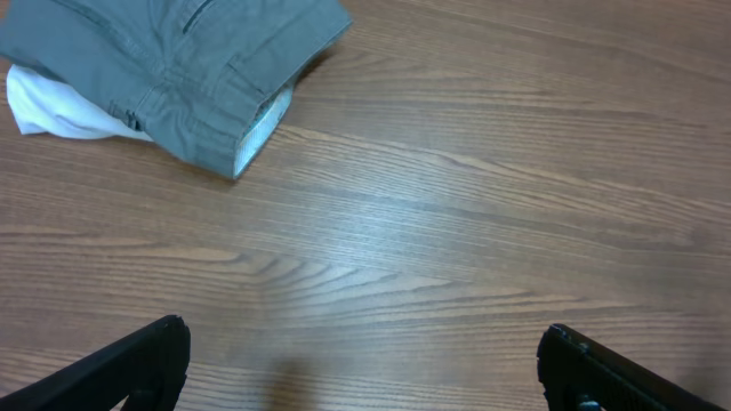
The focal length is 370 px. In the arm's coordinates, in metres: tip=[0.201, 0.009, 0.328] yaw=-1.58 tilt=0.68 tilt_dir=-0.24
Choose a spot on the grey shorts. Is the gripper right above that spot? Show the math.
Grey shorts: at (184, 64)
Spot straight below the gripper: (311, 294)
Offset right in the image ≈ -0.133 m
Offset up in the image ≈ 0.217 m
Image right, in the arm's axes = (cos(yaw), sin(yaw)) = (cos(-1.58), sin(-1.58)) = (-0.009, -1.000)
Image up, in the arm's axes = (-sin(yaw), cos(yaw)) = (1.000, -0.009)
Move = offset right × image right + offset up × image up = -0.133 × (-0.009, -1.000) + 0.217 × (1.000, -0.009) = (0.218, 0.131) m
New position = tip + move = (0.201, 0.009) + (0.218, 0.131) = (0.419, 0.140) m
Length of the move = √(0.218² + 0.131²) = 0.254 m
Lined up (within 0.02 m)? 0.254 ≥ 0.02, so no
